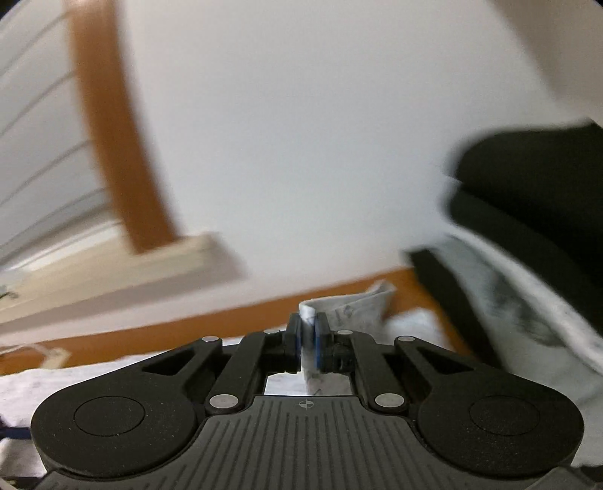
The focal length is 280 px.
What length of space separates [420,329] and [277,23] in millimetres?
346

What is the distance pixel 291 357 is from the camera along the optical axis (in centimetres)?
9.2

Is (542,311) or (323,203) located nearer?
(542,311)

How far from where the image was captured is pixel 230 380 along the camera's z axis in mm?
66

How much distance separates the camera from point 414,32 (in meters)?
0.23

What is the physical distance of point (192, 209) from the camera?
0.31 metres

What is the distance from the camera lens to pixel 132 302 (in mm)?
357

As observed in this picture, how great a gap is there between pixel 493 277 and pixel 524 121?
248 mm

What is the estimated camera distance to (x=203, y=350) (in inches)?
3.16

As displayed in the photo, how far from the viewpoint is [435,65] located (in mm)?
256

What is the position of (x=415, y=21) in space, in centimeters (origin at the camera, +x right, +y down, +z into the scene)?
(12.7, -26.5, 22.9)

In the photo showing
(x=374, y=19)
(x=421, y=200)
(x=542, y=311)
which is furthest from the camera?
(x=421, y=200)

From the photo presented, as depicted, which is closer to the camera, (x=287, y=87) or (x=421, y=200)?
(x=287, y=87)

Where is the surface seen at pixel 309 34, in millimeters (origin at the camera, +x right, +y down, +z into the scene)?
(5, -227, 234)

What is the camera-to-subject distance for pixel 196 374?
0.07 m

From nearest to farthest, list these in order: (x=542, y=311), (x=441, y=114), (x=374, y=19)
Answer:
(x=542, y=311) < (x=374, y=19) < (x=441, y=114)

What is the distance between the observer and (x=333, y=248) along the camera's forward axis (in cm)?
35.2

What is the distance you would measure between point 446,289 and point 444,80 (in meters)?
0.25

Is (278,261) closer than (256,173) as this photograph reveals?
No

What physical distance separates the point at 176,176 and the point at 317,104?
17.2 centimetres

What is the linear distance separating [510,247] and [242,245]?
29.8 cm

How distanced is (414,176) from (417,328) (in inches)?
6.98

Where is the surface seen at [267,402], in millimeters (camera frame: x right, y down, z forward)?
(-9, 34, 58)
